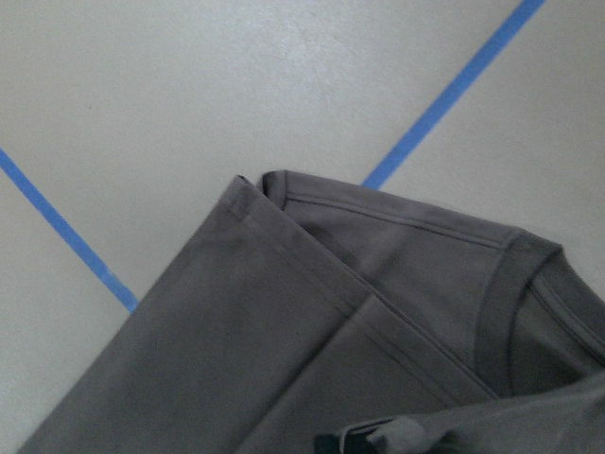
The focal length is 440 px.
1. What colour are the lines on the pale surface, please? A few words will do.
They are blue.
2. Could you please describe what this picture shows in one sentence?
A dark grey garment, partly folded, lies on a pale surface marked with blue lines, with part of what may be a gripper visible at the bottom edge.
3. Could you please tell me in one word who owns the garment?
Unknown
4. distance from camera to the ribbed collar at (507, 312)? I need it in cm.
23.9 cm
